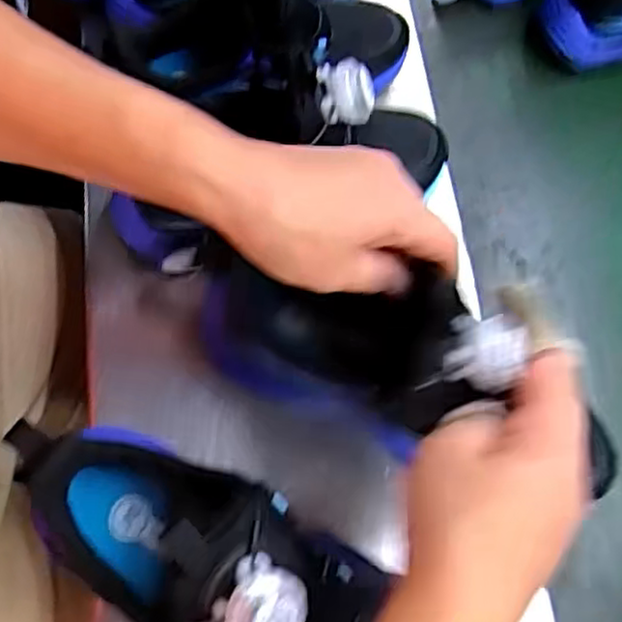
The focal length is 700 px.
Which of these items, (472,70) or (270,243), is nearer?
(270,243)

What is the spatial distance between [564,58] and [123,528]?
0.444 meters

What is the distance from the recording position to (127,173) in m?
0.275

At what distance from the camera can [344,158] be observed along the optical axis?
29.8 cm

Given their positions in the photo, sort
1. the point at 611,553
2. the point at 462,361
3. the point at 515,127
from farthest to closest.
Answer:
1. the point at 515,127
2. the point at 611,553
3. the point at 462,361

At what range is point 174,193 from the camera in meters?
0.276

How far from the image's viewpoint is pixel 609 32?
1.645 ft

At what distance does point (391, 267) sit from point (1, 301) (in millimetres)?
259

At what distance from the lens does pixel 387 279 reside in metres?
0.320

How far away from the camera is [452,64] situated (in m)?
0.539

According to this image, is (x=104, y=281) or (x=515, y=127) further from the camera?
(x=515, y=127)

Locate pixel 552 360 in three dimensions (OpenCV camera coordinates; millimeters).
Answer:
(98, 19, 300)

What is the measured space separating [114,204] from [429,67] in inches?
11.16

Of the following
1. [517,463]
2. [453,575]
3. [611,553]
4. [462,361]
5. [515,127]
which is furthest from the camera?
[515,127]

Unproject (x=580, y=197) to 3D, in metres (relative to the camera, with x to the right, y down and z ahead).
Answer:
(0.186, -0.081, 0.495)

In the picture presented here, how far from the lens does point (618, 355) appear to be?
475 millimetres

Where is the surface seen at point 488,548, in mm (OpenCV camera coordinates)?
(58, 77, 248)

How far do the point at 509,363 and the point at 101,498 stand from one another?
0.203 m

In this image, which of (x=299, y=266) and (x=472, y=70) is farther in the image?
(x=472, y=70)

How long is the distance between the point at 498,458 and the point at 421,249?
92mm

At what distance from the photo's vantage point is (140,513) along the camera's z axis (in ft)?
1.143

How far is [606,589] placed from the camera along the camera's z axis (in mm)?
438

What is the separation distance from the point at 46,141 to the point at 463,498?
206 millimetres
